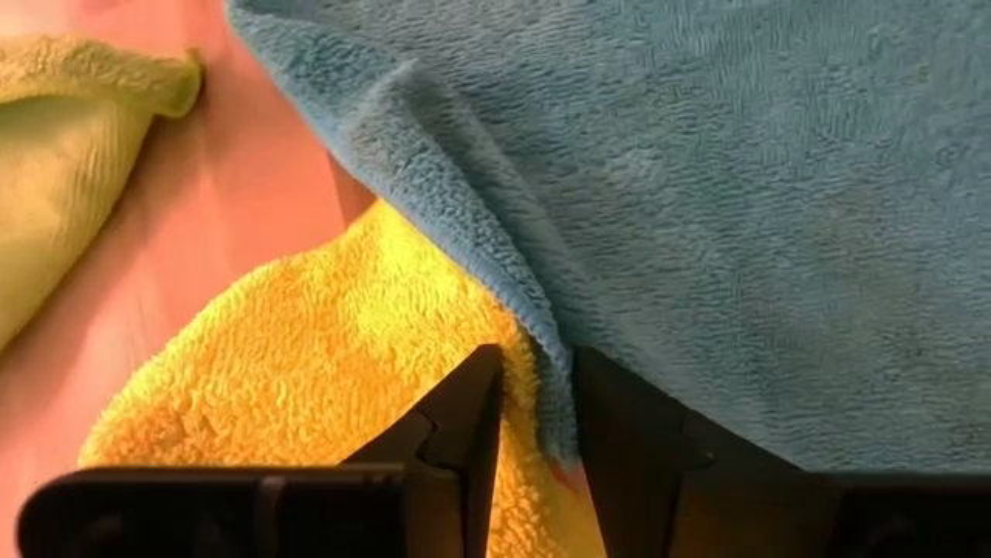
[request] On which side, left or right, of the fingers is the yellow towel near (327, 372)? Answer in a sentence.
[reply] With the gripper as reference, the yellow towel near (327, 372) sits to the left.
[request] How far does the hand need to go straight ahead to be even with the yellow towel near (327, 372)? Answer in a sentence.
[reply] For the fingertips to be even with the yellow towel near (327, 372), the arm must advance 1.3cm.
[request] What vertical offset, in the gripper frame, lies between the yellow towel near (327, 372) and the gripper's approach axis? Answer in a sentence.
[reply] The up/down offset of the yellow towel near (327, 372) from the tool axis, in the gripper's frame, is 0.8cm down.
